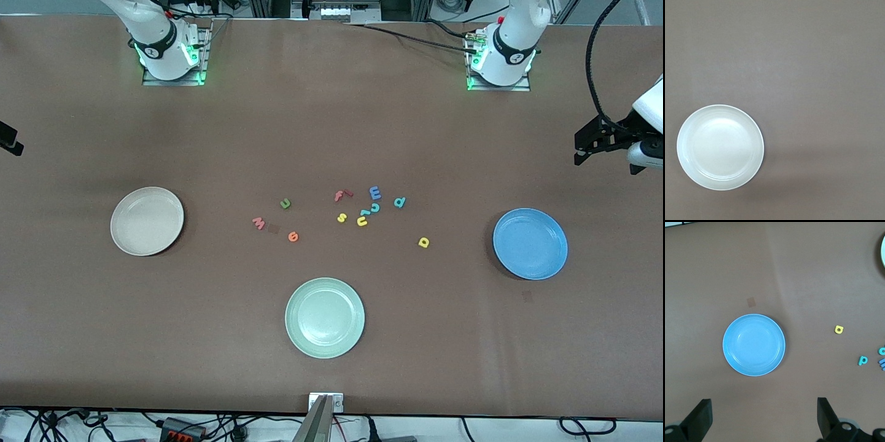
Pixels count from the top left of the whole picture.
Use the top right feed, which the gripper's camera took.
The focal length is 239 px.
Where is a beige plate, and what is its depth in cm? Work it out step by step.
Location: (721, 147)
Edges: (677, 147), (764, 147)
Span in pixels = 764 - 677 = 87 px
Actual span ≈ 20.0 cm
Distance from the camera = focal length * actual span / span in pixels = 239 * 20.0 / 87 = 54.9 cm
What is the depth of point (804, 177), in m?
0.57
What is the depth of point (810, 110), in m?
0.55
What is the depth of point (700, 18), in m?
0.52
